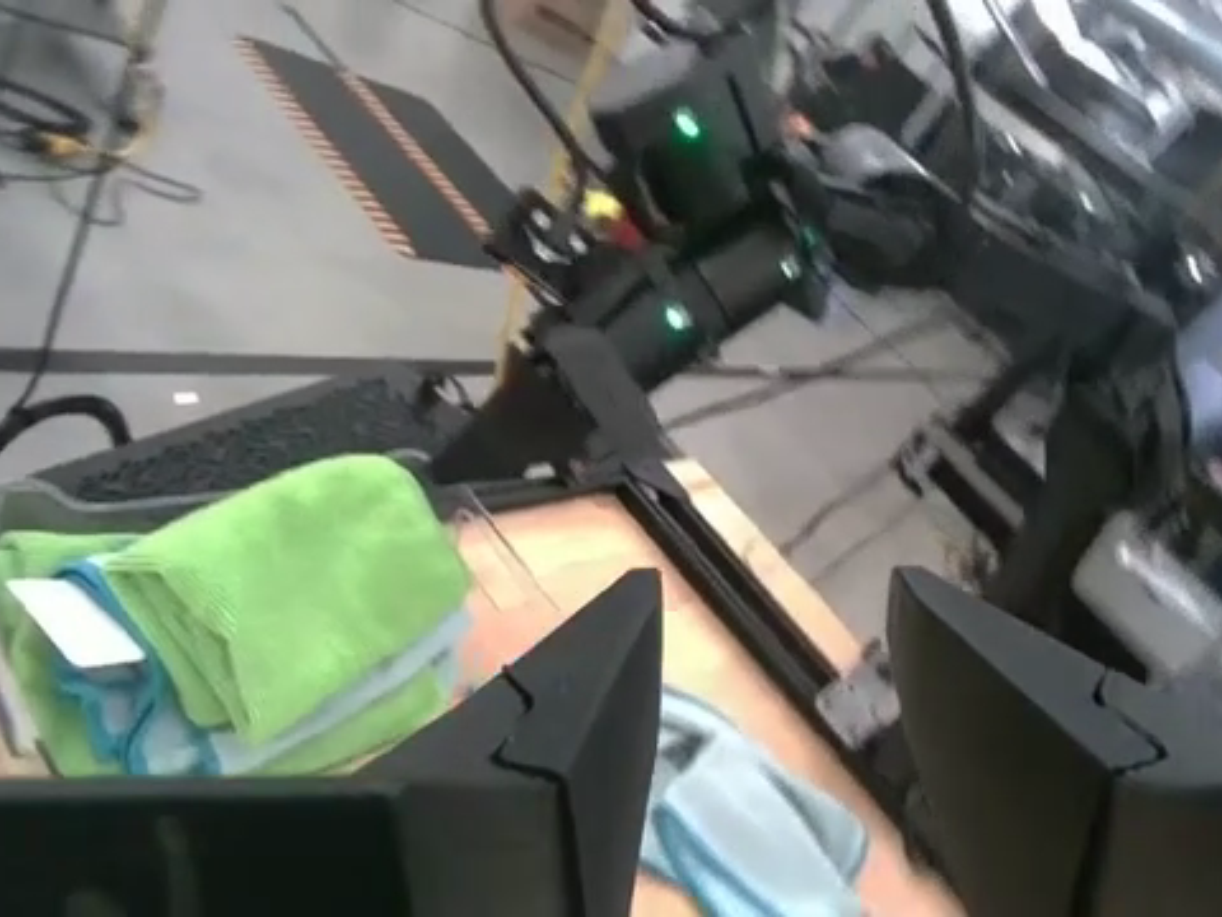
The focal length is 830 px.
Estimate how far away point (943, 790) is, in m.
0.09
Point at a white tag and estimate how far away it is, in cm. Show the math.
Pixel: (62, 620)
Endpoints: (30, 578), (118, 667)
Apparent size = sqrt((118 - 30)^2 + (667 - 578)^2) = 125 px
Actual size ≈ 5.2 cm
Distance from the camera = focal length * actual size / apparent size = 830 * 5.2 / 125 = 34.5 cm
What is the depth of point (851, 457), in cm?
368.6
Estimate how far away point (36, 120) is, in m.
1.99
